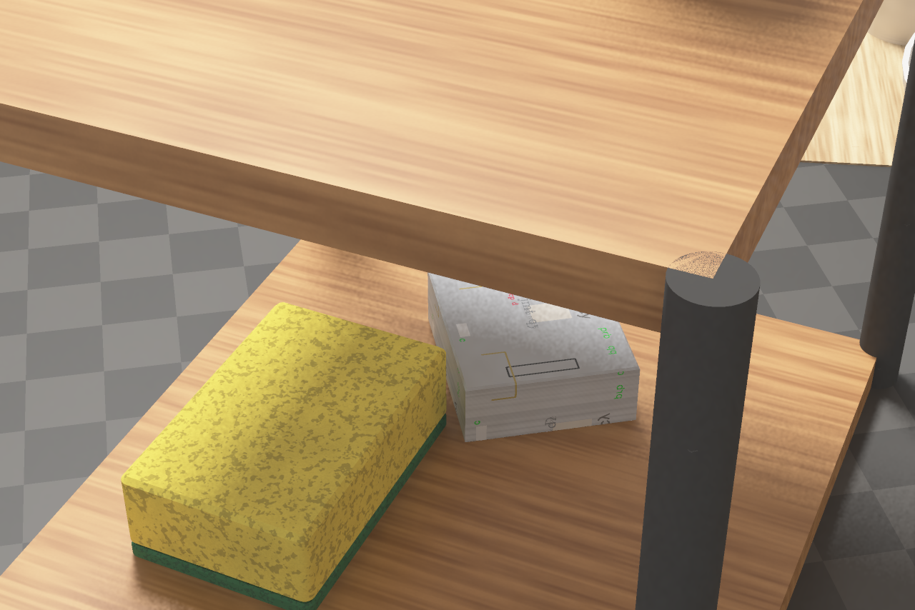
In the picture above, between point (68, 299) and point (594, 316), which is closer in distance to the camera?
point (594, 316)

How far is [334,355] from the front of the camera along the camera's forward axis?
25.31 inches

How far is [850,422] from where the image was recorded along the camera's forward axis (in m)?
0.670

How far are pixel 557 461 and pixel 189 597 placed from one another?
15.0 cm

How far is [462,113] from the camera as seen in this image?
377 mm

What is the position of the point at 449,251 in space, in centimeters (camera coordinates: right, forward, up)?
(-0.2, 35.1, 1.1)

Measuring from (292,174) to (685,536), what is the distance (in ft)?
0.368

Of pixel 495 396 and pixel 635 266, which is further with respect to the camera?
pixel 495 396

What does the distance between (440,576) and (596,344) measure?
4.66 inches

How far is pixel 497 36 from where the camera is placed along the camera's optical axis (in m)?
0.406

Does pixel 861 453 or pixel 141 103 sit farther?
pixel 861 453

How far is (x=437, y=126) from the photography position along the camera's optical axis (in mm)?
373

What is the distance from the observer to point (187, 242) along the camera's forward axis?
0.797 m

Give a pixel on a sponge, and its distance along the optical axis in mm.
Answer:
(287, 456), 598 mm

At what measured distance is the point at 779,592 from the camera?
0.598m

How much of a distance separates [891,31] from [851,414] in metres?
0.344

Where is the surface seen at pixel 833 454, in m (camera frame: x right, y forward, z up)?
(0.145, 0.656, -0.058)

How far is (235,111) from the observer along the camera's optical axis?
1.240 feet
